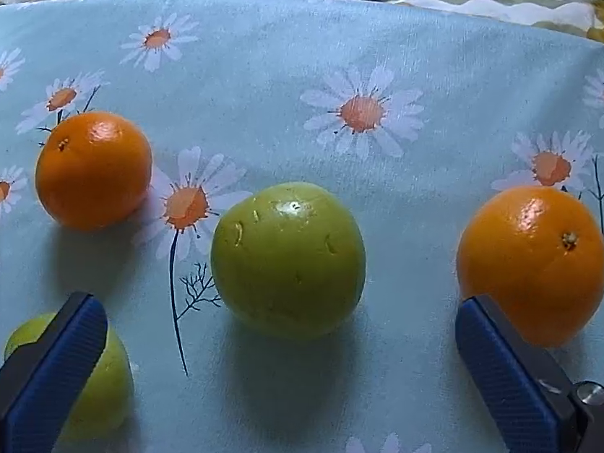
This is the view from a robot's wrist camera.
Find the true width of the green apple located at (286, 249). No need to be exact. Don't use digits.
five centimetres
Estimate the distance between the camera and the green apple located at (286, 249). No need to be exact. Don't use digits.
thirteen centimetres
